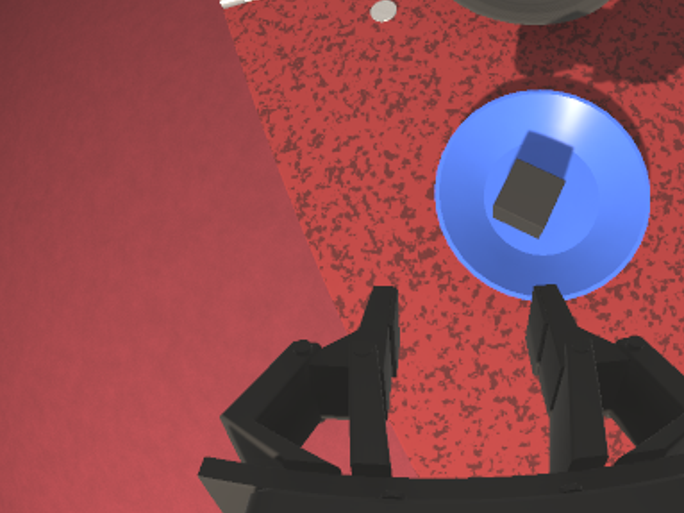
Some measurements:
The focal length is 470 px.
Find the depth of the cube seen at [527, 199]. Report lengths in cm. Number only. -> 27.0
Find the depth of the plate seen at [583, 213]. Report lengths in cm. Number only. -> 29.0
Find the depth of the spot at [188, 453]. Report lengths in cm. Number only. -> 114.8
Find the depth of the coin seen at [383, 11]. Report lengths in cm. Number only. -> 36.2
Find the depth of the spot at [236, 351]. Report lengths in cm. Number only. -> 114.3
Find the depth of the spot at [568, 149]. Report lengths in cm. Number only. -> 29.9
